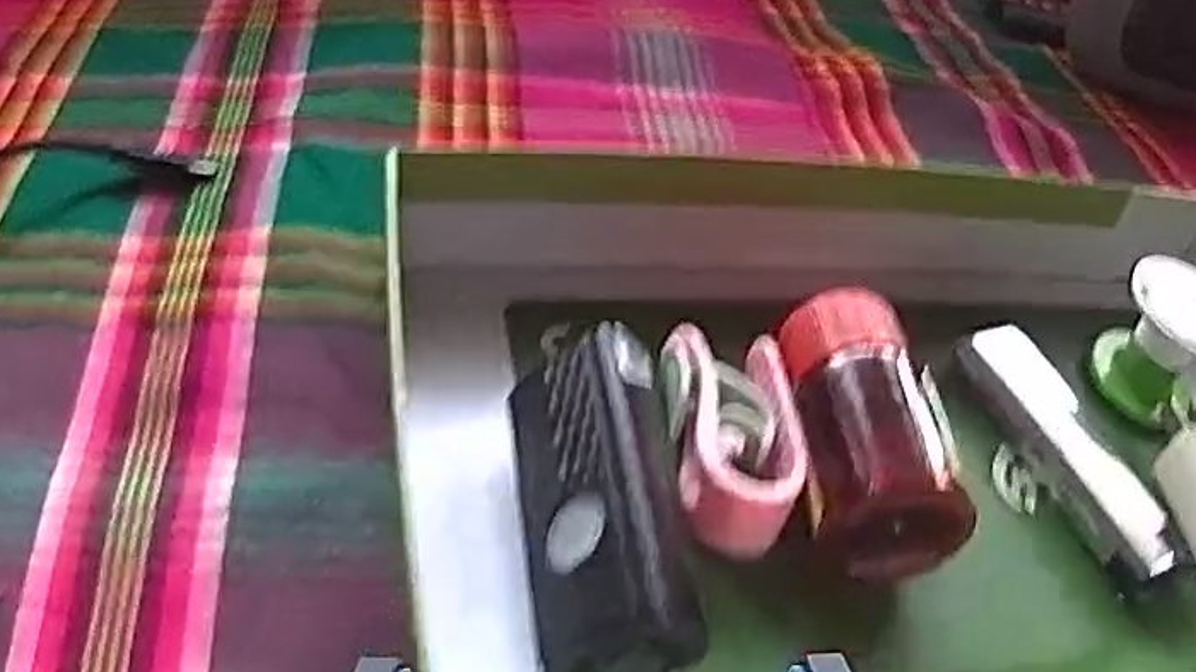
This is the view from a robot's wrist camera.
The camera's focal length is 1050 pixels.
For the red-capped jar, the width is 2.7 centimetres.
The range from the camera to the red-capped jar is 18.7 centimetres.
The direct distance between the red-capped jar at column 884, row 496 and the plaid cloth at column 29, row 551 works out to 16.3 centimetres.
